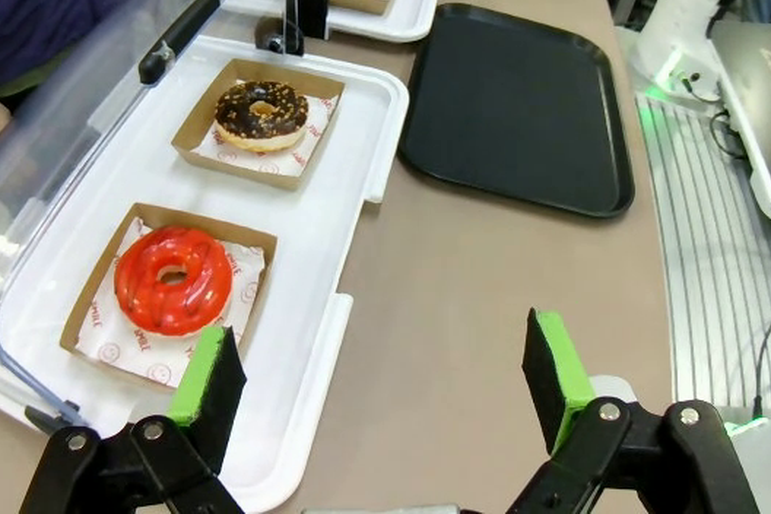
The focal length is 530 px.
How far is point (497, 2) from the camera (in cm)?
76.0
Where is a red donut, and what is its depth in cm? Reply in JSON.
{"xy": [177, 308], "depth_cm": 36.0}
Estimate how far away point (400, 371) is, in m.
0.383
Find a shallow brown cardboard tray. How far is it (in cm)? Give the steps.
Location: (240, 69)
Endpoints: (195, 104), (325, 138)
Span in pixels = √((325 − 195)² + (138 − 104)²) = 134 px
True span ≈ 13.7 cm
Distance from the camera = focal length × true span / span in pixels = 530 × 13.7 / 134 = 54.2 cm
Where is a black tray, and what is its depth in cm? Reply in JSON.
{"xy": [514, 119], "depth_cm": 58.2}
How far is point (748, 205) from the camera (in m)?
0.682
